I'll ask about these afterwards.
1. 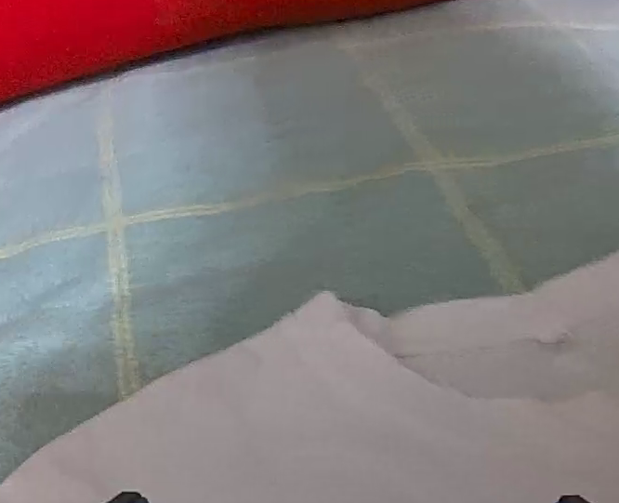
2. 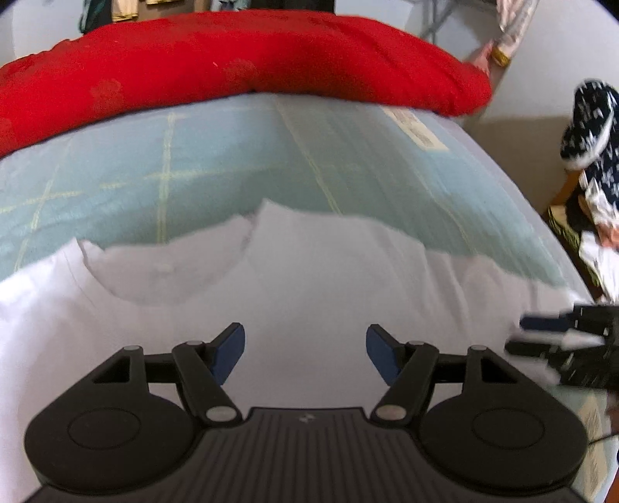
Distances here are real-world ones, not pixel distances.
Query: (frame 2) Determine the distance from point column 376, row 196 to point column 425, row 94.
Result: 350 millimeters
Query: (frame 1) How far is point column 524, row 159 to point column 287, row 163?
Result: 117 millimeters
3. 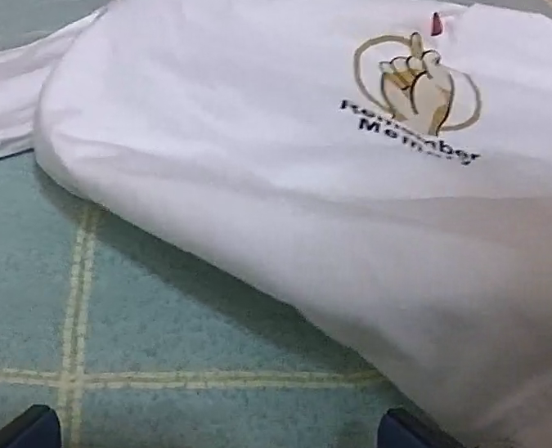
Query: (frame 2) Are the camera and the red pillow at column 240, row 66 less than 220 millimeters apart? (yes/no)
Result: no
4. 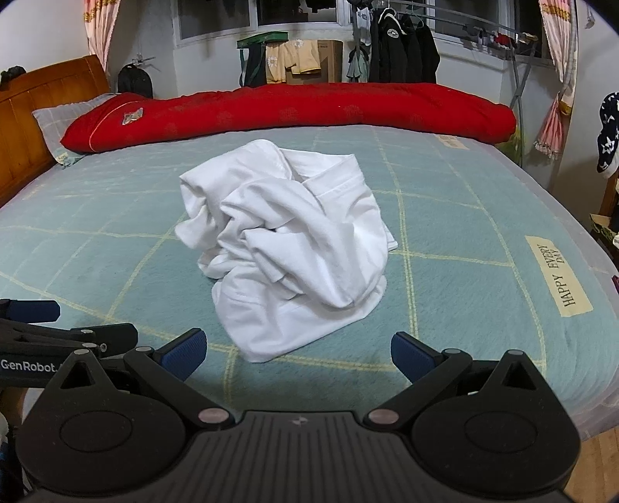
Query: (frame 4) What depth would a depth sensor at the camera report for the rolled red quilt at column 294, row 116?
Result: 781 millimeters
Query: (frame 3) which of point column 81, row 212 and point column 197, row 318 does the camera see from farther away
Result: point column 81, row 212
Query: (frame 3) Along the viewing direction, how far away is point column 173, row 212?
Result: 186 millimeters
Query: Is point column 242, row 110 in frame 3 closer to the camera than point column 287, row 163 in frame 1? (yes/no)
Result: yes
